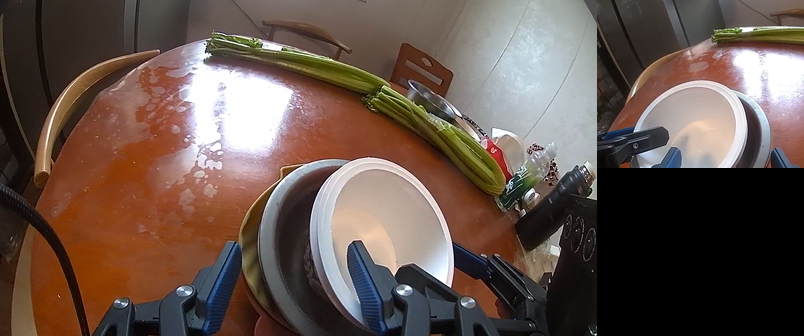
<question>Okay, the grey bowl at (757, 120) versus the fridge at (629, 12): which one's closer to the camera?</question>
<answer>The grey bowl.</answer>
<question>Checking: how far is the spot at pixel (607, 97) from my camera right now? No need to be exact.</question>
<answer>60 inches.</answer>
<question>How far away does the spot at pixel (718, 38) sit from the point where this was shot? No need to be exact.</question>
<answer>21 inches.</answer>
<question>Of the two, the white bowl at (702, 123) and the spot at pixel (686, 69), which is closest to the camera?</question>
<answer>The white bowl at (702, 123).</answer>
